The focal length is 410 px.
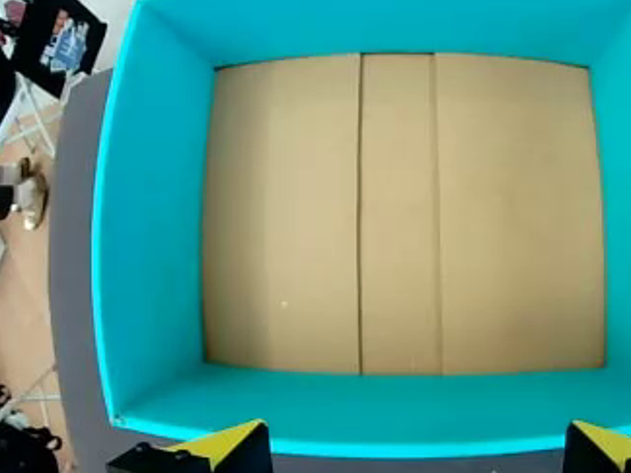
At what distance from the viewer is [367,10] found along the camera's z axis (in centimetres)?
28.2

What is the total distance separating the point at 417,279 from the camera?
0.32 m

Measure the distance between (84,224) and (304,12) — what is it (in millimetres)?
322

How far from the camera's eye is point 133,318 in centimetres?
26.8

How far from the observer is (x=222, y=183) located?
37.0 cm

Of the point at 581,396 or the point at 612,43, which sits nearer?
the point at 581,396

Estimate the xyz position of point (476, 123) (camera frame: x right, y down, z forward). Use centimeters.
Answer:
(13.1, -9.8, 31.9)

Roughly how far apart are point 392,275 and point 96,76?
435mm

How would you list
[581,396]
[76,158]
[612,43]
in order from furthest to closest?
[76,158]
[612,43]
[581,396]

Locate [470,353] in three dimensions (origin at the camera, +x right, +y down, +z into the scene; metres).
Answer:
(0.122, 0.094, 0.305)

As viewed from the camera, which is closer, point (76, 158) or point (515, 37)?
point (515, 37)

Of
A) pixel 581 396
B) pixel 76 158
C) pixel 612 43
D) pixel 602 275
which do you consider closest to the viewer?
pixel 581 396

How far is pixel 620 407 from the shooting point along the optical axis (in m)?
0.18

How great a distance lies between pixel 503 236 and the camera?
1.007 feet

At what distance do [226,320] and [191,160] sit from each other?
0.14 m

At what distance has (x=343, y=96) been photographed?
348mm

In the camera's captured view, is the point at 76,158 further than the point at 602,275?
Yes

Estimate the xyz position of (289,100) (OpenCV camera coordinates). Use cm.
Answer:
(-2.8, -12.2, 36.0)

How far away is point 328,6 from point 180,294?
25.5 centimetres

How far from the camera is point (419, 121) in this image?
1.086 feet

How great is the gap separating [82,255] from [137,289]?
199 mm

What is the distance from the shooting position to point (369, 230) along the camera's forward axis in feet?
1.09

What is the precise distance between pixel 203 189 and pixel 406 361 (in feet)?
0.77
